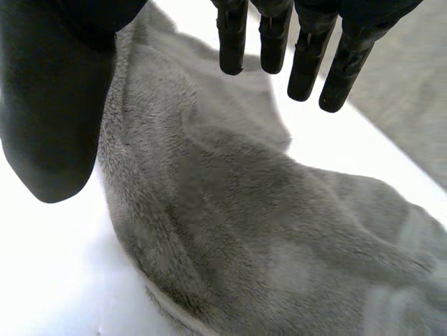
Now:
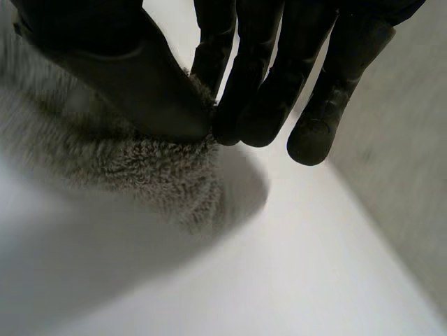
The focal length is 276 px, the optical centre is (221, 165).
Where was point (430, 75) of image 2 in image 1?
out of view
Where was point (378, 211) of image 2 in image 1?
out of view
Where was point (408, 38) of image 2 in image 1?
out of view
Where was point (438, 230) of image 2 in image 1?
out of view
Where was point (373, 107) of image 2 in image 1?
out of view
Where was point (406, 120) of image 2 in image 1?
out of view
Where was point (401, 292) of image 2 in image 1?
out of view
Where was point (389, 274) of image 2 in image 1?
out of view
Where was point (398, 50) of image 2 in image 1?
out of view
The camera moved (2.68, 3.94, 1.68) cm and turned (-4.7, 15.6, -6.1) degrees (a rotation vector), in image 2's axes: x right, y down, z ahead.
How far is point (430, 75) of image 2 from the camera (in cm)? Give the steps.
Same point in image 1: out of view, so can't triangulate
Estimated depth ~ 49.1 cm
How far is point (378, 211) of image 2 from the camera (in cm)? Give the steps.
Same point in image 1: out of view, so can't triangulate
Estimated depth ~ 56.1 cm
